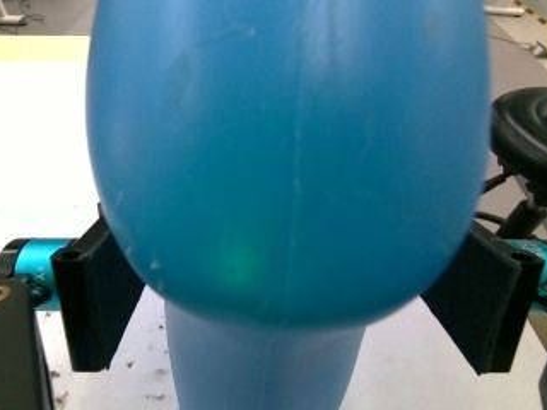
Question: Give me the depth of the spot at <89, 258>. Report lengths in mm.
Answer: 71 millimeters

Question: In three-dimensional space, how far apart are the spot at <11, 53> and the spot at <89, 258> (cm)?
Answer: 44 centimeters

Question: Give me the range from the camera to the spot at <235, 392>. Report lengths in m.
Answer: 0.08 meters

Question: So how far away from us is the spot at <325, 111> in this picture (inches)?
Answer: 2 inches

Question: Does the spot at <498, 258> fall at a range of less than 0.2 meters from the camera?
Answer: yes

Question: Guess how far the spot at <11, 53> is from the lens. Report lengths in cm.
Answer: 39 centimeters

